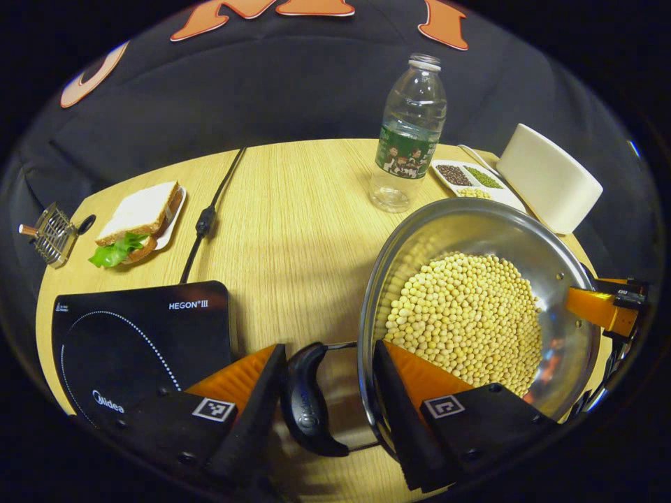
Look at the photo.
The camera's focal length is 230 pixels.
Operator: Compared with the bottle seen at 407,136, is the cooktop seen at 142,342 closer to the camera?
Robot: Yes.
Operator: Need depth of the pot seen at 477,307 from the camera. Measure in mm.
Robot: 161 millimeters.
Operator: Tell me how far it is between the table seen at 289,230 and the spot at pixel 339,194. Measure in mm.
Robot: 87 millimeters.
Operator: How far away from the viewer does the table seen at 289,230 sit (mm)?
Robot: 217 millimeters.
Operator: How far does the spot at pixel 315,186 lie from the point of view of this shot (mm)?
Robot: 269 millimeters.
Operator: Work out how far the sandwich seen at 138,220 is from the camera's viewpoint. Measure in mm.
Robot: 168 millimeters.
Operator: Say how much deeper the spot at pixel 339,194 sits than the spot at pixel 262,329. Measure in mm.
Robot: 111 millimeters.
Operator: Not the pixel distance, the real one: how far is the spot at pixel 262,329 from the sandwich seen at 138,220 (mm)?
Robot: 189 millimeters.
